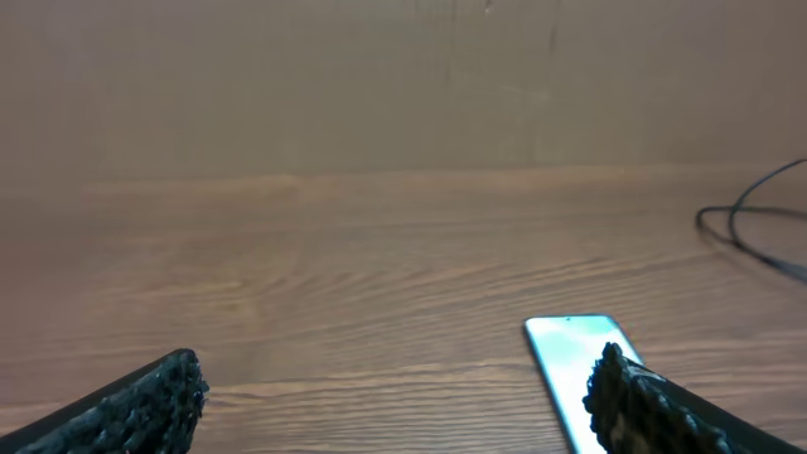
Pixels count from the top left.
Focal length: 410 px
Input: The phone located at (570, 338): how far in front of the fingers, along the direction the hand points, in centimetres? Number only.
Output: 18.0
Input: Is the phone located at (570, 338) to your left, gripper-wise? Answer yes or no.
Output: no
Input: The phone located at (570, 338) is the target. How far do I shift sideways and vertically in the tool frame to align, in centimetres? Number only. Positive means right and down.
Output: 13.1, 14.7
